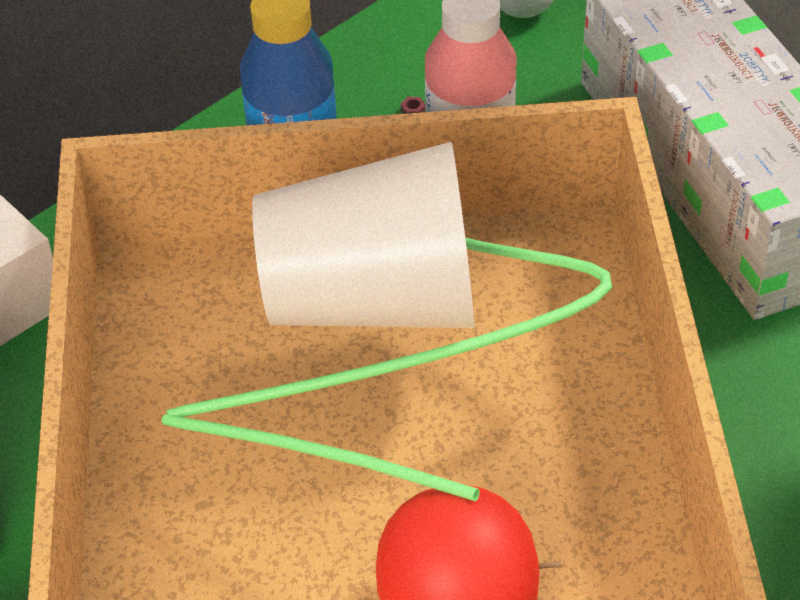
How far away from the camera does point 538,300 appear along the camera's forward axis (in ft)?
2.987

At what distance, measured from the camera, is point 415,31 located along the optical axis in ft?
3.492

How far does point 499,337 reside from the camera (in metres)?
0.805

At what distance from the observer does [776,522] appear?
32.17 inches

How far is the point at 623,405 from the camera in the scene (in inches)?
33.95

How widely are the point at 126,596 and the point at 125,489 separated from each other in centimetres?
6.1

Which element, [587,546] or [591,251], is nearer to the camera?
[587,546]

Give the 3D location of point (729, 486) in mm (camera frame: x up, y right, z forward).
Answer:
(-80, 141, 740)

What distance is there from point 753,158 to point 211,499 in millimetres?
321

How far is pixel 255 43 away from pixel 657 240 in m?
0.229

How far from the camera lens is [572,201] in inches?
37.41

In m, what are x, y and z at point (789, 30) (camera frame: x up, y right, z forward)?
(0.201, 0.290, 1.291)

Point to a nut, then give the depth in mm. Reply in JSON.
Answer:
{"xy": [412, 104], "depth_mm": 1016}

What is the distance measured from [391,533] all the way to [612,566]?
120 mm

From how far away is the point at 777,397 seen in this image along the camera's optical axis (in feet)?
2.844

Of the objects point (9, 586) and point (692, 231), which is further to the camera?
point (692, 231)

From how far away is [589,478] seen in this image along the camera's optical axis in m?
0.833

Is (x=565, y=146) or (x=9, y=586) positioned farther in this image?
(x=565, y=146)
